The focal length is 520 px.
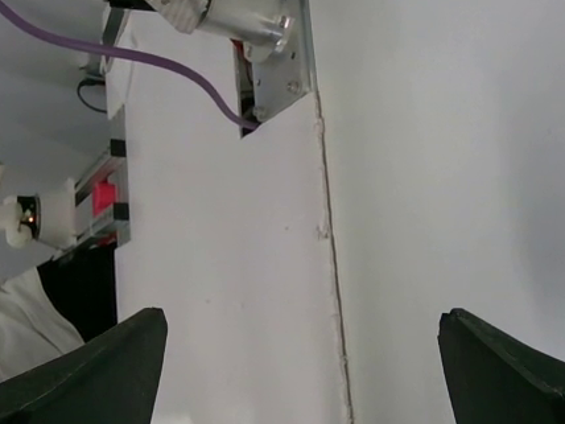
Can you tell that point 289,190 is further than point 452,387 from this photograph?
Yes

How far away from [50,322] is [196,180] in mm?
602

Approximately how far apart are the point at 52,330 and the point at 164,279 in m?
0.460

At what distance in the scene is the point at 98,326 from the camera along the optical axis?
1.054m

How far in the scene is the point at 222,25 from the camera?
471mm

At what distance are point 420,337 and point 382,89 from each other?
182 mm

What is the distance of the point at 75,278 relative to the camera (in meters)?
1.057

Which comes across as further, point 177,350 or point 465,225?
point 177,350

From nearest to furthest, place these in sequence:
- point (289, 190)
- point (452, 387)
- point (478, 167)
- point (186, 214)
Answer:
1. point (452, 387)
2. point (478, 167)
3. point (289, 190)
4. point (186, 214)

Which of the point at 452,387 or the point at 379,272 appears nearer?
the point at 452,387

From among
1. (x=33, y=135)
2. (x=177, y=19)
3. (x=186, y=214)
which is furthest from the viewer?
(x=33, y=135)

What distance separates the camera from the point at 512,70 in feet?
0.972

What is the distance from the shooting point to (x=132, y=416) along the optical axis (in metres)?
0.121

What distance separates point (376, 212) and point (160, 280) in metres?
0.451

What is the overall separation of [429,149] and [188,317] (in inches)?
16.72

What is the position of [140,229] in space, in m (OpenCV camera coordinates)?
(-0.222, 0.028, 0.829)

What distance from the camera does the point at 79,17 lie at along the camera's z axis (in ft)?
3.760

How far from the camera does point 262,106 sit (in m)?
0.518

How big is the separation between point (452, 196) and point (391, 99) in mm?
91

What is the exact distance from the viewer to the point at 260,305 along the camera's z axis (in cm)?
51.2

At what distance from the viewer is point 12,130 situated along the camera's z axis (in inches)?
60.56

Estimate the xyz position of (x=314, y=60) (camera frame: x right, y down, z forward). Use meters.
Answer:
(0.029, -0.131, 0.460)

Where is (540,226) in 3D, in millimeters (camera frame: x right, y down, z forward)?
(142, 8, 277)
